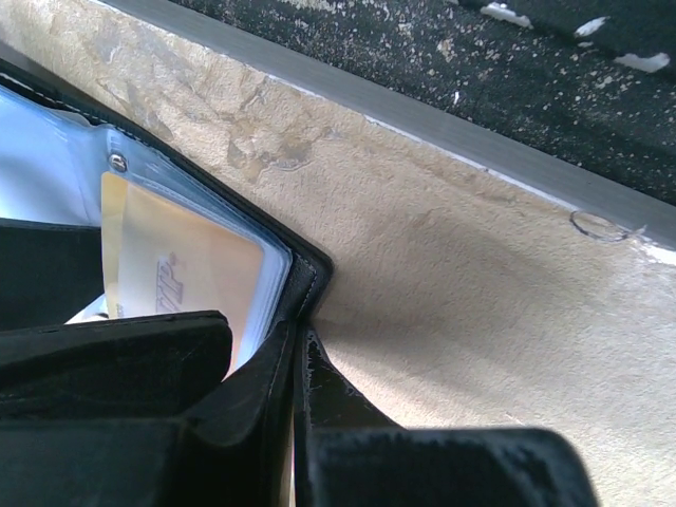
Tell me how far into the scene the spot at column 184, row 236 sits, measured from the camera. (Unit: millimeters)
138
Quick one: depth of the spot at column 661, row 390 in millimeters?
98
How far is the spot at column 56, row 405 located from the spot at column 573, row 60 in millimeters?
112
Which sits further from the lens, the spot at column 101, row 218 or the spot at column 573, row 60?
spot at column 101, row 218
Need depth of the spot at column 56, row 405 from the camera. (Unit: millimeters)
72
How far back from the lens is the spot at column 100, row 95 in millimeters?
138
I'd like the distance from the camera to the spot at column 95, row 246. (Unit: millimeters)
153
